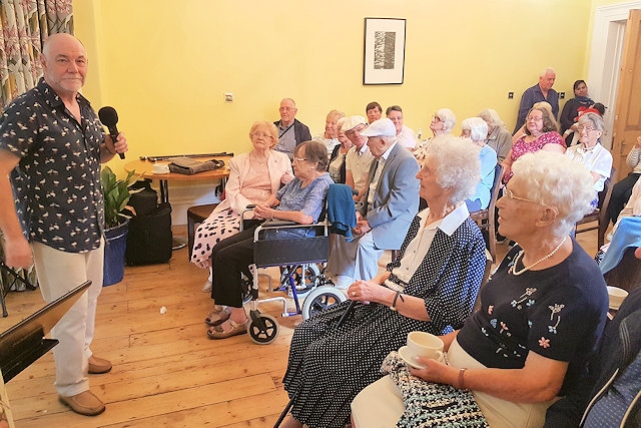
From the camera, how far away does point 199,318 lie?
3.24 meters

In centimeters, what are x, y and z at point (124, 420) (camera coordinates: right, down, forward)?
(-87, 91, 225)

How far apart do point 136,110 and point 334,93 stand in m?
2.10

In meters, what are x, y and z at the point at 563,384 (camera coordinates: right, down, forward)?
(0.64, 0.45, 1.33)

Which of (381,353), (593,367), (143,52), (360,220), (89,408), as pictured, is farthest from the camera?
(143,52)

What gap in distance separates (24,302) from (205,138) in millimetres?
2452

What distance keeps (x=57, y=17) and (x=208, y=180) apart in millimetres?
2210

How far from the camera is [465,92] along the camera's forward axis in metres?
6.29

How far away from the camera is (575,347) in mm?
1256

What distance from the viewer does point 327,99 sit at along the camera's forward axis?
5.67m

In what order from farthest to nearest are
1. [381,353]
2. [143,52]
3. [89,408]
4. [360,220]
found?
[143,52], [360,220], [89,408], [381,353]

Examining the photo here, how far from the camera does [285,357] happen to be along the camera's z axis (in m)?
2.79

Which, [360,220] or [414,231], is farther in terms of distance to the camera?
[360,220]

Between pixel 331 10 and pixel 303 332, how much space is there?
4.36 metres

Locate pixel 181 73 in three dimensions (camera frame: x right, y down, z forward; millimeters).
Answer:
(-1389, -1404, 5090)

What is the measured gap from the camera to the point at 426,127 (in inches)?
244

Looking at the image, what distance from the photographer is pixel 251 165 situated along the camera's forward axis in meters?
3.54

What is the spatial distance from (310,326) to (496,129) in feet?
13.9

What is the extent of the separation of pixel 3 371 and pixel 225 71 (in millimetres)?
4515

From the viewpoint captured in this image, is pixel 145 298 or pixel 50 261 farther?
pixel 145 298

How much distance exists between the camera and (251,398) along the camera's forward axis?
2422 mm

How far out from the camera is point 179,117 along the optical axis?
5.17m
